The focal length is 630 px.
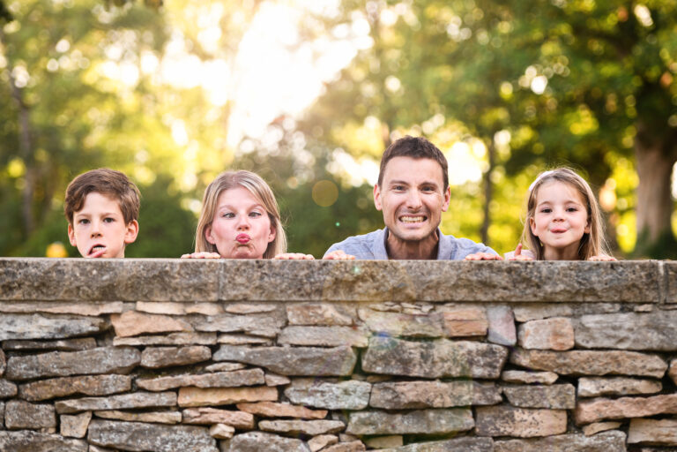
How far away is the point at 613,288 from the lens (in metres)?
2.60

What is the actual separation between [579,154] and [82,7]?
52.1ft

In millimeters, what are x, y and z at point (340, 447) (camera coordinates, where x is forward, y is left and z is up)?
(2541, -9, -889)

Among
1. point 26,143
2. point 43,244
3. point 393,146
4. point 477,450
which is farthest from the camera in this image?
point 26,143

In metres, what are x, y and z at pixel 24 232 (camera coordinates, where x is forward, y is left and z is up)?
(20.66, 10.29, -0.22)

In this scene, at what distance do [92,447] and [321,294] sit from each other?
3.65 feet

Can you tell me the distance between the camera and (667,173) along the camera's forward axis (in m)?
14.7

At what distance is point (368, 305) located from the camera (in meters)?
2.61

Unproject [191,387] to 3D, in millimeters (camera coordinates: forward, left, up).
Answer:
(2570, 598, -659)

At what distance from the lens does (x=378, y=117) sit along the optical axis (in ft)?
74.1

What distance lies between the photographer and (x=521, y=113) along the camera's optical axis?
1588 cm

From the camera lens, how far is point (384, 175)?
3.47 metres

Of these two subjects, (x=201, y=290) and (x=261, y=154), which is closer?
(x=201, y=290)

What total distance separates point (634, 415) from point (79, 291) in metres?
2.32

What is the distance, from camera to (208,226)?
3.78m

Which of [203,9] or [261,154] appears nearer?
[261,154]

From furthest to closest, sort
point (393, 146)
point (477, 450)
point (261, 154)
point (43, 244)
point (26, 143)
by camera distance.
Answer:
point (26, 143) → point (261, 154) → point (43, 244) → point (393, 146) → point (477, 450)

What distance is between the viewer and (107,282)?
2.56 metres

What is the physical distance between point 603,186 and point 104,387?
18.5m

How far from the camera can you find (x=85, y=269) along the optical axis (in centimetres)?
256

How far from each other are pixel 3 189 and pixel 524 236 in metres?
22.4

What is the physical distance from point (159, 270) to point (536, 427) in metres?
1.66
